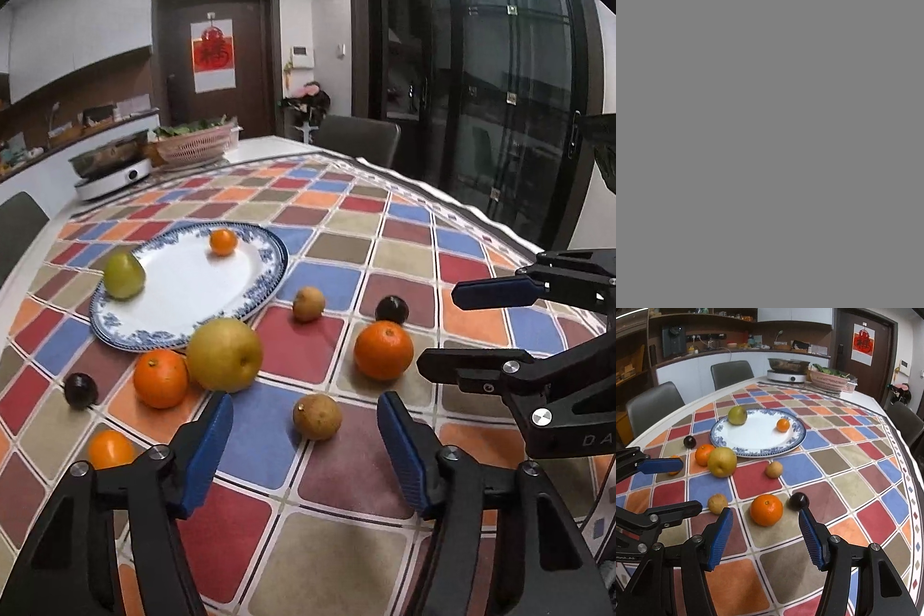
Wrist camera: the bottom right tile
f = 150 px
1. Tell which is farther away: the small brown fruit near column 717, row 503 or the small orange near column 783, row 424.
small orange
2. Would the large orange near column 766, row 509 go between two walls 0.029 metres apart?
no
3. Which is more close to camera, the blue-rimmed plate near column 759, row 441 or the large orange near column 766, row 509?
large orange
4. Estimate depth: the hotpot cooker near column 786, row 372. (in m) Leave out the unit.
0.693
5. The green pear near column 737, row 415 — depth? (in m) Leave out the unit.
0.322
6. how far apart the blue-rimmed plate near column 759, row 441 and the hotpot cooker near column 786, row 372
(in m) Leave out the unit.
0.653
